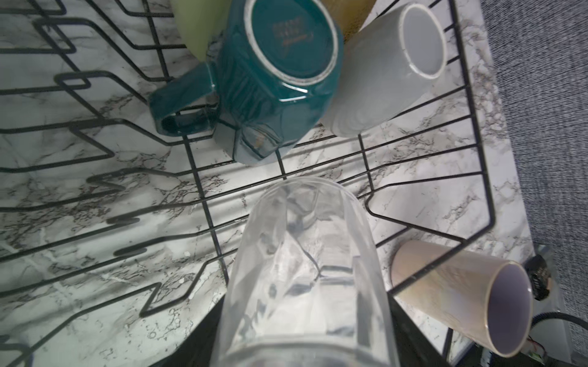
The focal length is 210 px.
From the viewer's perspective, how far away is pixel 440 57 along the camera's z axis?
0.157 metres

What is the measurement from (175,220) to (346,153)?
0.209 m

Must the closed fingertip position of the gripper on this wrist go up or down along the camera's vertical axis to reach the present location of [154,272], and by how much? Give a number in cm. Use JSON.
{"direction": "down", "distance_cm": 2.1}

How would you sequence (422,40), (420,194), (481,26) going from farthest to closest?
(481,26), (420,194), (422,40)

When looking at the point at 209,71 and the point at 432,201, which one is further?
the point at 432,201

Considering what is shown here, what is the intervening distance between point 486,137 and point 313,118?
1.476ft

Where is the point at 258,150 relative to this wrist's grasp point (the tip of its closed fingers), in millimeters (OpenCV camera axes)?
(-31, -76, 54)

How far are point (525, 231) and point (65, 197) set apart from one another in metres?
0.736

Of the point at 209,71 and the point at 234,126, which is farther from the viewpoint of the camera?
the point at 234,126

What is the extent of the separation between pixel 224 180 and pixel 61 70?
0.488 feet

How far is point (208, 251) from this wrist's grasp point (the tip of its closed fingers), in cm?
14.6

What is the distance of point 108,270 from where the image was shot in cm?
17.5

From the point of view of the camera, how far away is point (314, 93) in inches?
4.02

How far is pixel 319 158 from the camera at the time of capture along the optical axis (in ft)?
0.841

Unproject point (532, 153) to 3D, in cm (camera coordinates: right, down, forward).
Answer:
(51.6, -7.6, 45.9)

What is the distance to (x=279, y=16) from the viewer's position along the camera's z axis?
9.4cm

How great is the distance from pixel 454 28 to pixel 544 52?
16.46 inches

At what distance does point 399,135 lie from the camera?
1.016ft

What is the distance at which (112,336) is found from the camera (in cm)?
17.5

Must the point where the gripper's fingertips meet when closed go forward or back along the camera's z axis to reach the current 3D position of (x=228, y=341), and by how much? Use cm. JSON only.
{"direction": "back", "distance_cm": 3.3}

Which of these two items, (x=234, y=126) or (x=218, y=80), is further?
(x=234, y=126)

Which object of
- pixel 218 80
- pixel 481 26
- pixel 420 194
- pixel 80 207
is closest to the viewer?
pixel 218 80

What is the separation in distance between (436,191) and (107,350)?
43.8 cm

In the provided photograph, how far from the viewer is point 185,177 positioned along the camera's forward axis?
200 mm

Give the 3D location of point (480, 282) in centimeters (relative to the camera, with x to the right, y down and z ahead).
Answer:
(17.3, 8.4, 19.8)

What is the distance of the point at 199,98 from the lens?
4.46 inches

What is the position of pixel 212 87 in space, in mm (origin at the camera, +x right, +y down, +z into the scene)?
(-47, -49, 107)
